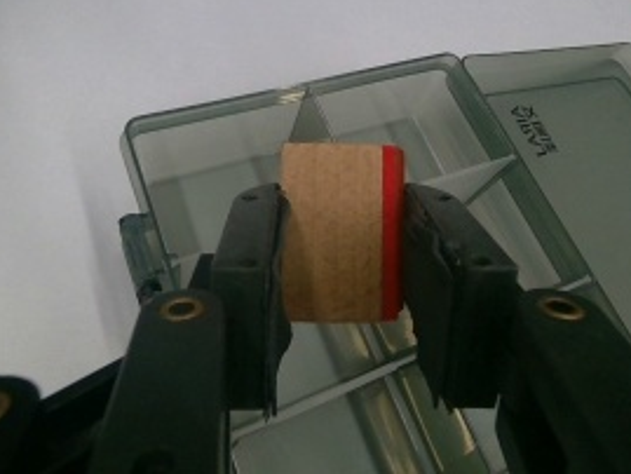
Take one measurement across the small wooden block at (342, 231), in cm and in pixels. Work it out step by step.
Actual size ≈ 3.1 cm
Edge pixels: (342, 144), (342, 320)
Size in pixels = 320 - 144 = 176 px
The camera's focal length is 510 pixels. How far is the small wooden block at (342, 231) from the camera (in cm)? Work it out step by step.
Depth = focal length * actual size / size in pixels = 510 * 3.1 / 176 = 9.0 cm
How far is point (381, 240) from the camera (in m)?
0.088
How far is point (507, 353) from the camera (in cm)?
6.7
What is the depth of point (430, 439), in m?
0.174
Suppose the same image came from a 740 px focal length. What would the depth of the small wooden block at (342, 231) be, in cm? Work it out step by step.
Depth = focal length * actual size / size in pixels = 740 * 3.1 / 176 = 13.0 cm
